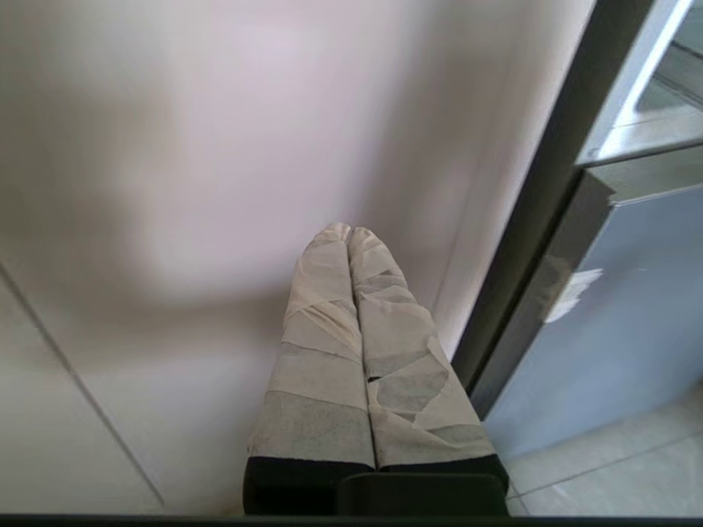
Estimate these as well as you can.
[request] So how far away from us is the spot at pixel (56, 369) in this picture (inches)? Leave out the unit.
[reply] 19.3
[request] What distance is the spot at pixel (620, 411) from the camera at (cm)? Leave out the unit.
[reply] 116.5
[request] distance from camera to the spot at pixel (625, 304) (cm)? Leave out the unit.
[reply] 67.3
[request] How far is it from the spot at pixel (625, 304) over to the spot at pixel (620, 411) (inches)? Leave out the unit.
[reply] 24.6
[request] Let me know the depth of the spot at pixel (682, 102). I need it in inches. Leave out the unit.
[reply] 20.7
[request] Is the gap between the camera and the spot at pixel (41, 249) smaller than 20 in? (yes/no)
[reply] Yes.
